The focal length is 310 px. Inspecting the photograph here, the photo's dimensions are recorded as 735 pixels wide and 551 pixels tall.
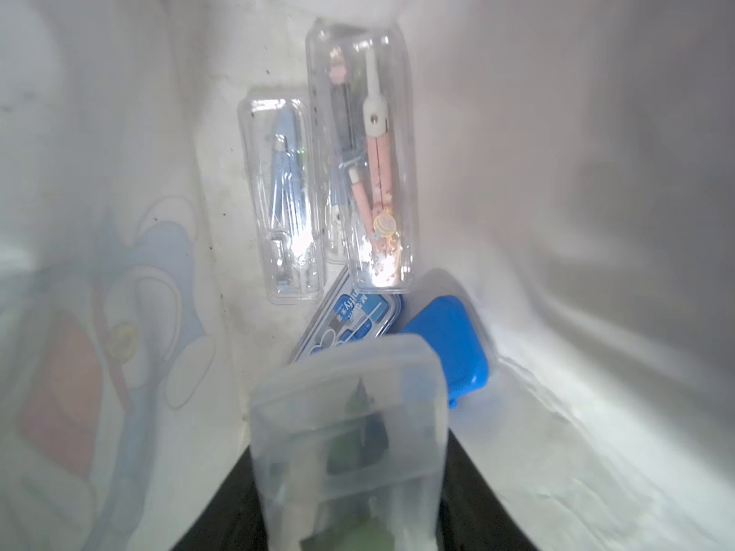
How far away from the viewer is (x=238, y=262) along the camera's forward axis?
0.223 meters

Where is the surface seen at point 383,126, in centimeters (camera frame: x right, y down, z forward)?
(0.9, -7.8, 17.3)

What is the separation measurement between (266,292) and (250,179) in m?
0.082

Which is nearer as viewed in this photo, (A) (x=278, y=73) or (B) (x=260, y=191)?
(A) (x=278, y=73)

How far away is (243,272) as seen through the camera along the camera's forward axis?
228 millimetres

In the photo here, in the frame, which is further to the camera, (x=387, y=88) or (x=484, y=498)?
(x=387, y=88)

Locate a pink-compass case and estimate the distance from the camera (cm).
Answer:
(366,158), 18.0 cm

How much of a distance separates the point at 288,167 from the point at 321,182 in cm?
2.3

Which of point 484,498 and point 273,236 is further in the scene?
point 273,236

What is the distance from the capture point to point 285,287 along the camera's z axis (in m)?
0.235

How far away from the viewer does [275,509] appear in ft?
0.207

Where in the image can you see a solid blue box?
(447, 353)

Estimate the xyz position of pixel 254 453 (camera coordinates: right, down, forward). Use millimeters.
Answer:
(-27, 40, 74)

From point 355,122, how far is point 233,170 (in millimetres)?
84

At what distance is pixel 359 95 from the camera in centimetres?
16.8

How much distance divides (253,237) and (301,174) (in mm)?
56

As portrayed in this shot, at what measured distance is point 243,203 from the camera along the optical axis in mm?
204

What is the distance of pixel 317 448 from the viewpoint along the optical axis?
7.4cm

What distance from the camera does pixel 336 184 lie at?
18.9cm

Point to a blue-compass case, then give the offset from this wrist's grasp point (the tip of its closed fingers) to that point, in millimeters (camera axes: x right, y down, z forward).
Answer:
(285, 205), offset (-52, -93, 109)
